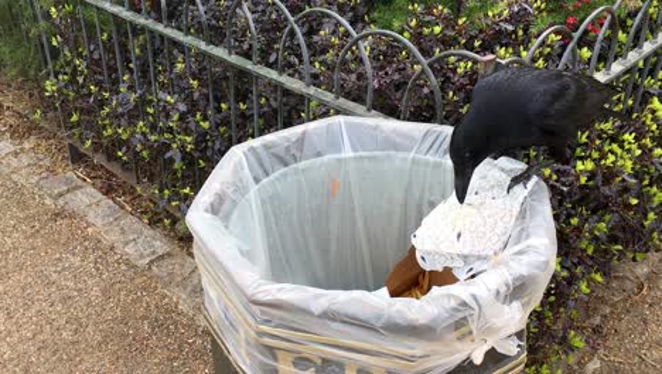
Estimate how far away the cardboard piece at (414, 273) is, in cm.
214.5
